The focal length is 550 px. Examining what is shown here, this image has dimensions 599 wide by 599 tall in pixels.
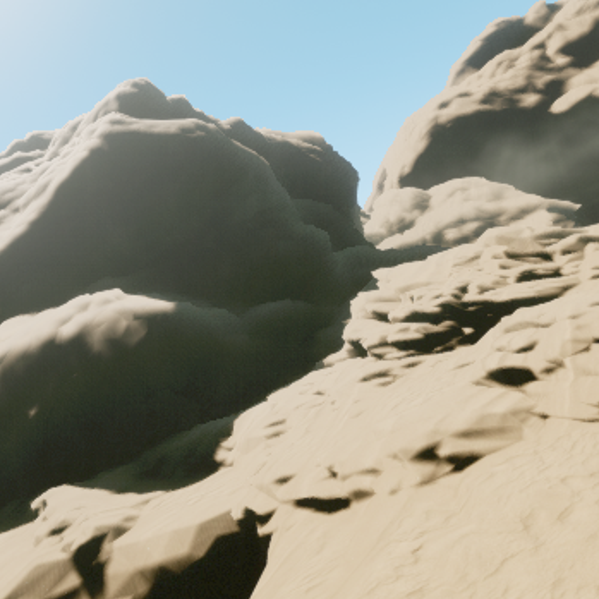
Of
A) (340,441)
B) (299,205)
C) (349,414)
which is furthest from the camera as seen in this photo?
(299,205)

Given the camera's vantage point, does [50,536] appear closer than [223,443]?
Yes

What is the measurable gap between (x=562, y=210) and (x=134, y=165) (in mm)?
63917

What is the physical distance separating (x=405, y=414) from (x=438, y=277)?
967 centimetres

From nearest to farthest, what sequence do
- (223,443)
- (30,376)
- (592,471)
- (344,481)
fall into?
(592,471) → (344,481) → (223,443) → (30,376)

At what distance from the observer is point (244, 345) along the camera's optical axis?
1057 inches

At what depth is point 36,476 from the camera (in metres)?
19.3

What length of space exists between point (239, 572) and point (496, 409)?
22.6ft

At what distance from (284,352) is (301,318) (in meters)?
2.84

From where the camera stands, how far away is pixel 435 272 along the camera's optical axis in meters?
21.2

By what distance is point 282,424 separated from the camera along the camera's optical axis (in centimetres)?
1774

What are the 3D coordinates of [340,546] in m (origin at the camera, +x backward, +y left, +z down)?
(-9.79, -0.70, 4.17)

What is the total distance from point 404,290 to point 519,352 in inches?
327

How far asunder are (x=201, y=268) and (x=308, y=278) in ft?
22.3

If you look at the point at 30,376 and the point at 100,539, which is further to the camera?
the point at 30,376

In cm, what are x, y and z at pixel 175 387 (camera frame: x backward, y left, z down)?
(-2296, 510, 350)

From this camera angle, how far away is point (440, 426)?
1099 cm

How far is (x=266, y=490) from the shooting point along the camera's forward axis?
43.2 ft

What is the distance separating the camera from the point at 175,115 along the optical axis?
5636 cm

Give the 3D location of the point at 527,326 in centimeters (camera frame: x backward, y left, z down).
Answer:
(-1356, -557, 61)

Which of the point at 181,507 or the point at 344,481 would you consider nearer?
the point at 344,481

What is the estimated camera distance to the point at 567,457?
29.7 ft

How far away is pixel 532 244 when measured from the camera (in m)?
18.9
